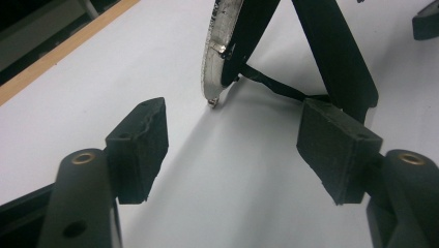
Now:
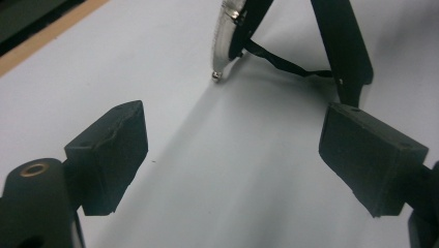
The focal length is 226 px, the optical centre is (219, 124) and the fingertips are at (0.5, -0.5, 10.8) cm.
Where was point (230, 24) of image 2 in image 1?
[218, 58]
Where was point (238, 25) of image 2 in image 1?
[226, 59]
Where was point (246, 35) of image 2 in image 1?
[241, 60]
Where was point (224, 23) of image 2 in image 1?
[211, 57]
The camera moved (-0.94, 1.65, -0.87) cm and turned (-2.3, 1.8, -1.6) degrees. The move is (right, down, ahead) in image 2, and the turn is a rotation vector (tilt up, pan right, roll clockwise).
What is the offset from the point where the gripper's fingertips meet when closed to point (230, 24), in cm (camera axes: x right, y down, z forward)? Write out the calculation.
Same point in image 1: (218, 58)
Lens distortion: small
Corrected for the turn = (218, 58) rotated by (2.3, -1.8, 1.6) degrees = (213, 48)
Parallax in y = 48 - 24 = 24 px
Pixels from centre = 48 - 124 = -76 px
Depth = (focal length · move down - pixels from centre · move ahead) / parallax = (226 · 1.65 - (-76) · (-0.87)) / 24 = (372.9 - 66.12) / 24 = 306.78 / 24 = 12.8 cm
Right of the camera = (x - centre x) · depth / focal length = (230 - 219) · 12.8 / 226 = 0.6 cm
Down from the camera = (y - centre y) · depth / focal length = (24 - 124) · 12.8 / 226 = -5.7 cm
Offset = (right, down, depth) - fingertips = (0.6, -5.7, 12.8) - (0.5, -0.5, 10.8) = (0.1, -5.2, 2.0) cm
Would closing now pinch that exact spot? no
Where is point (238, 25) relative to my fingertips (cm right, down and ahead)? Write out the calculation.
Same point in image 1: (226, 59)
Lens distortion: small
Corrected for the turn = (226, 59) rotated by (2.3, -1.8, 1.6) degrees = (221, 49)
Parallax in y = 49 - 25 = 24 px
Pixels from centre = 49 - 124 = -75 px
Depth = (focal length · move down - pixels from centre · move ahead) / parallax = (226 · 1.65 - (-75) · (-0.87)) / 24 = (372.9 - 65.25) / 24 = 307.65 / 24 = 12.8 cm
Right of the camera = (x - centre x) · depth / focal length = (238 - 219) · 12.8 / 226 = 1.1 cm
Down from the camera = (y - centre y) · depth / focal length = (25 - 124) · 12.8 / 226 = -5.6 cm
Offset = (right, down, depth) - fingertips = (1.1, -5.6, 12.8) - (0.5, -0.5, 10.8) = (0.6, -5.1, 2.0) cm
Would closing now pinch that exact spot? no
